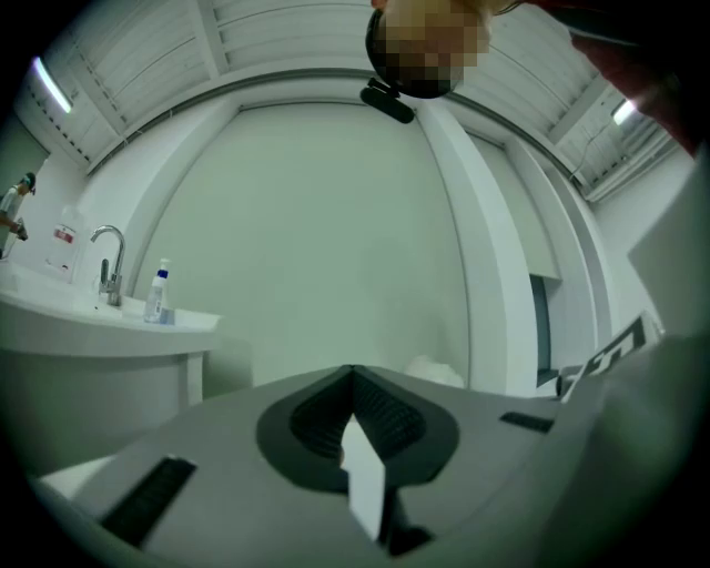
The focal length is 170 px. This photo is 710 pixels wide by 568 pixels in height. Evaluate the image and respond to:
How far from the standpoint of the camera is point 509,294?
0.455 meters

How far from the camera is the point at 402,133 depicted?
862 mm

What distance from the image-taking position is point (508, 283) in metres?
0.466

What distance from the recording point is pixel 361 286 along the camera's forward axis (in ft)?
1.864

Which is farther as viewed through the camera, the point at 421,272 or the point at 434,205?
the point at 434,205

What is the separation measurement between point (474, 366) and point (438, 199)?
2.514 feet

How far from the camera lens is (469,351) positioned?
21.96 inches

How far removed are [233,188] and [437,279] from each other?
991 mm

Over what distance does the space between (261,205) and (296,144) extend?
0.452m

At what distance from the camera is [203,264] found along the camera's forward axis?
0.515m

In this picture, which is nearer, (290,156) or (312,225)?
(312,225)

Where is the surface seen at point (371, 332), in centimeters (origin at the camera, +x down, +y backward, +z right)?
(16.2, -53.1, 4.6)

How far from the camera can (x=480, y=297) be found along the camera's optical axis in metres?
0.557

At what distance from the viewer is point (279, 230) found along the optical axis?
0.586 m

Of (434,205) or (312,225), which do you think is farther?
(434,205)

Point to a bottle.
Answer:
(162, 293)

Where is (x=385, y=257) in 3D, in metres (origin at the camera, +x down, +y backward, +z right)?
(-0.092, -0.610, 0.105)

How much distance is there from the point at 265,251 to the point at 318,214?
0.247 meters
